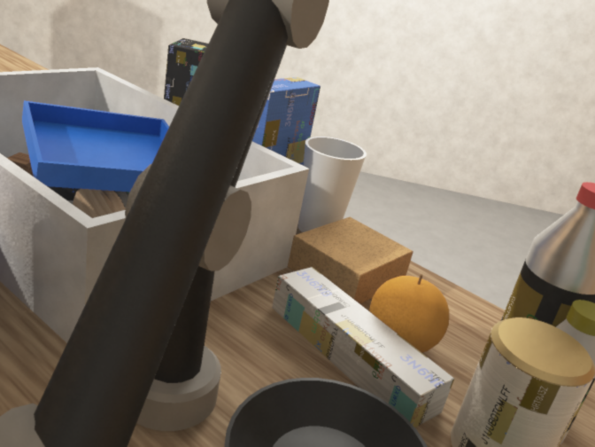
camera range to the cup at pixel (328,180): 71.5cm
camera range to the box at pixel (362,345): 51.0cm
camera range to the can at pixel (523,388): 40.8cm
camera range to the spot at (128,401): 26.4cm
camera range to the spot at (510,396): 41.6cm
camera range to the spot at (277,219): 62.5cm
